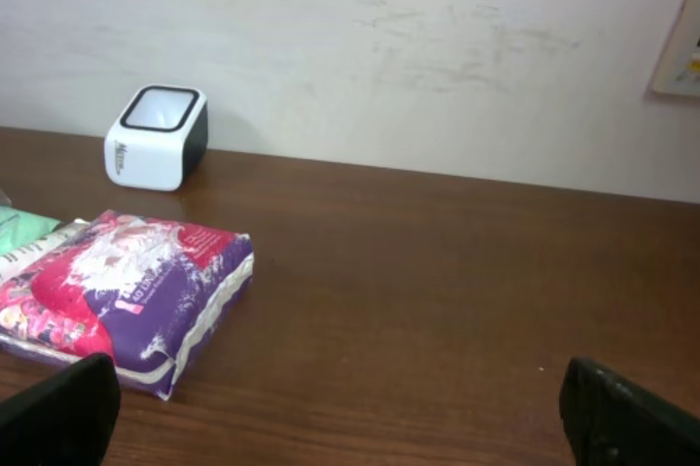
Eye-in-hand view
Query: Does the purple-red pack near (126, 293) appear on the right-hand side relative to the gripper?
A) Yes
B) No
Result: B
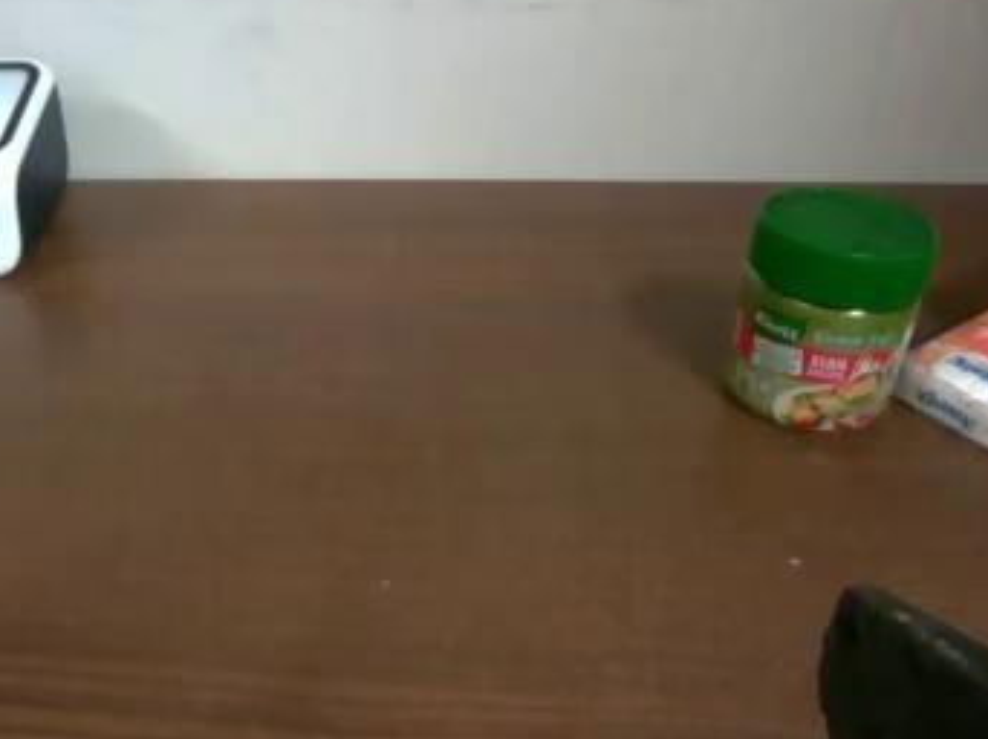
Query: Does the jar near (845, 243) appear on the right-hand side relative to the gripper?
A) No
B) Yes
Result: B
